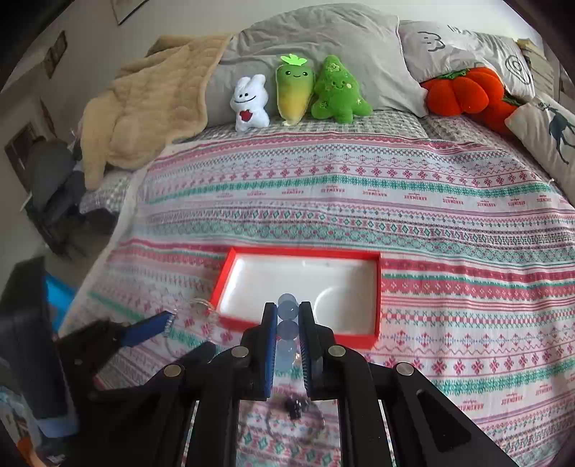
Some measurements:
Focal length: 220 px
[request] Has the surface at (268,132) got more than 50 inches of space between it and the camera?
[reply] No.
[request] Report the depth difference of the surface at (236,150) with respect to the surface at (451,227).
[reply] Approximately 7.3 inches.
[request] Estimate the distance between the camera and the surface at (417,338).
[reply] Approximately 8.1 inches.
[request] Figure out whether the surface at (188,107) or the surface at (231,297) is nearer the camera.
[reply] The surface at (231,297).
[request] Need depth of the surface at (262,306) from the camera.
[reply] Approximately 9.4 inches.
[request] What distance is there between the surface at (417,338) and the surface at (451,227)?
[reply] Approximately 7.4 inches.
